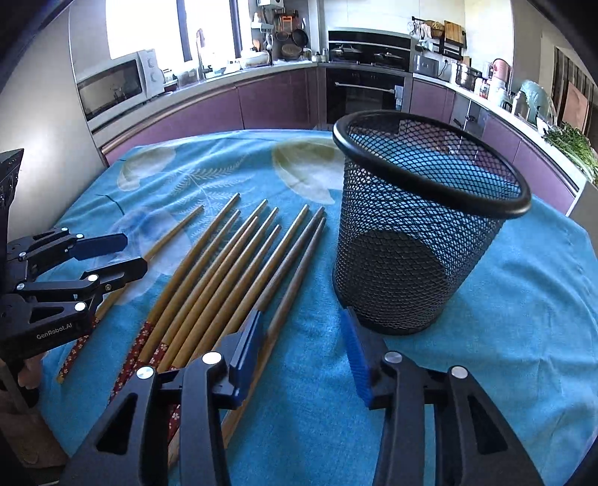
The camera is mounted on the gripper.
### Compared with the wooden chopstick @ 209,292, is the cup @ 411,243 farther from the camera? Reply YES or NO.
NO

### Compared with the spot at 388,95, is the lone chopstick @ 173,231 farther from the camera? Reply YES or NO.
NO

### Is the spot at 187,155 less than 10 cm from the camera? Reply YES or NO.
NO

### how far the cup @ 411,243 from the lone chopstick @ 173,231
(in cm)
I get 19.2 cm.

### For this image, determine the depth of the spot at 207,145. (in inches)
Depth: 11.2 in.

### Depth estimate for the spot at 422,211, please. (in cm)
Around 6.5 cm.

